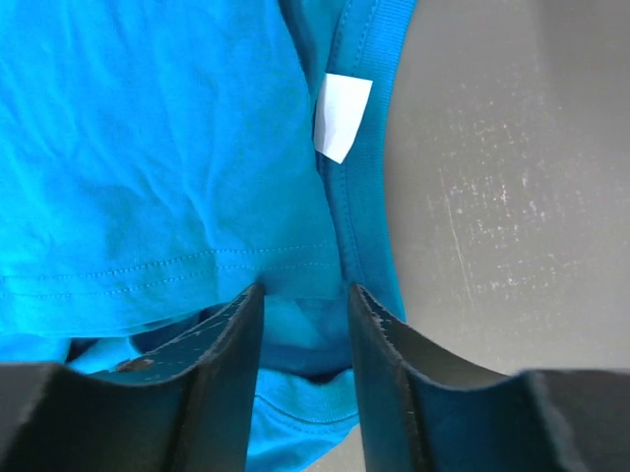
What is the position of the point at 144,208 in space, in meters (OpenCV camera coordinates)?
(-0.062, -0.011, 0.139)

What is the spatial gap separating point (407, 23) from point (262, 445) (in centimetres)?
16.5

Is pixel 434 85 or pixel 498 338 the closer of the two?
pixel 434 85

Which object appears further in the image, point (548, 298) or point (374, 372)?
point (548, 298)

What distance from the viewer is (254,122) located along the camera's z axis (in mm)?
126

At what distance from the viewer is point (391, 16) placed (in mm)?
119

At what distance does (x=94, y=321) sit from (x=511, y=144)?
16.2 centimetres

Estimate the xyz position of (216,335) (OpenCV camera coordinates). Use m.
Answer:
(-0.024, 0.023, 0.092)

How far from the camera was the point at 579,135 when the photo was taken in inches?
4.82

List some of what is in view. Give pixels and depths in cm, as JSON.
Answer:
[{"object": "white collar label", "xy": [342, 116], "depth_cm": 12.5}]

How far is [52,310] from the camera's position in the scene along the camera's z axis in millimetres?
146

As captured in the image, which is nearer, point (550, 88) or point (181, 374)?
point (181, 374)

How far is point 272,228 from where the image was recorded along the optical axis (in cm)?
13.7

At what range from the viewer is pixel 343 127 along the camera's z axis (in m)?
0.13

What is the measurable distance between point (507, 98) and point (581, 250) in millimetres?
59

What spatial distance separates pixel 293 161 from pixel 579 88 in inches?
3.65

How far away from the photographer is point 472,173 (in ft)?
0.43

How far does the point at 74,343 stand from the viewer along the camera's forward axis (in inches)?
6.31
